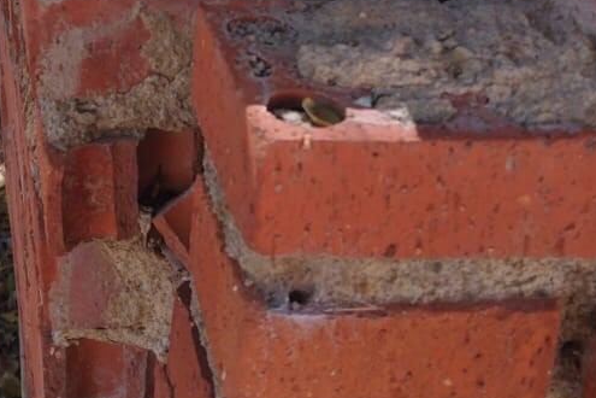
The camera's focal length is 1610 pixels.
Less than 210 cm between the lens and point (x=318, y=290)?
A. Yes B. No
A.
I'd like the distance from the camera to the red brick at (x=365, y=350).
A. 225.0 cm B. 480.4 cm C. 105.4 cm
C.
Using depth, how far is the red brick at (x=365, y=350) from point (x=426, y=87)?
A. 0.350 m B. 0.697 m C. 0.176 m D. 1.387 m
C.
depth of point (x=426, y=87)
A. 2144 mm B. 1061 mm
B.
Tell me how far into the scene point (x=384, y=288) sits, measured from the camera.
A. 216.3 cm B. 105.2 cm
B.
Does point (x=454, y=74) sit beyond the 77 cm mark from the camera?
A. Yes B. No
A.
